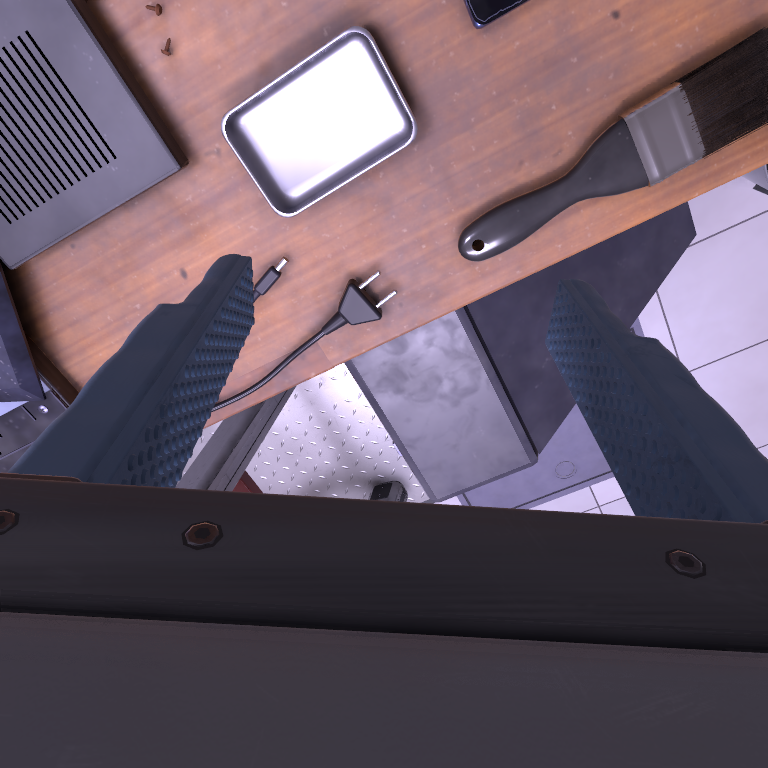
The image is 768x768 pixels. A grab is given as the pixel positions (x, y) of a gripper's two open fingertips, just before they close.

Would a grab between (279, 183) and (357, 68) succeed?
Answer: No

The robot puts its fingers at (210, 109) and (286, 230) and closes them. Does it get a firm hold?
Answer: No

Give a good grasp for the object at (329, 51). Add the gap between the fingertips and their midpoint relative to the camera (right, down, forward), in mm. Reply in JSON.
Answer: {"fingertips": [[281, 57], [357, 186]], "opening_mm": 90, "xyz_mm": [-41, -169, 398]}

